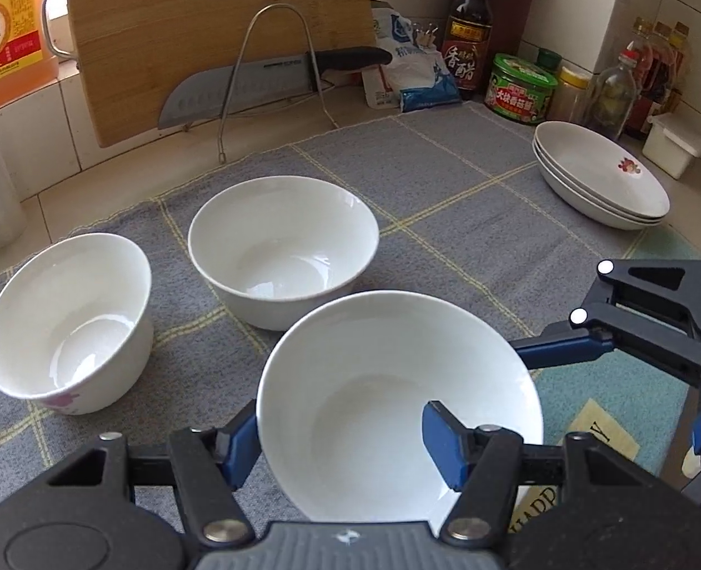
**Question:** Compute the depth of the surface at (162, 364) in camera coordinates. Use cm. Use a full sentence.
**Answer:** Relative to the camera, the surface at (162, 364) sits at a depth of 22.1 cm.

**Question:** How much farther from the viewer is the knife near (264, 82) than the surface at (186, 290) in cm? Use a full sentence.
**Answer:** Along the optical axis, the knife near (264, 82) is offset behind the surface at (186, 290) by 10.8 cm.

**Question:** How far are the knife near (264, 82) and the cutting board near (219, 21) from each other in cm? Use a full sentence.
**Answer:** The knife near (264, 82) and the cutting board near (219, 21) sit about 8.0 cm from each other.

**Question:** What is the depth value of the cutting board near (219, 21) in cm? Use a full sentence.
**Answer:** Relative to the camera, the cutting board near (219, 21) sits at a depth of 32.0 cm.

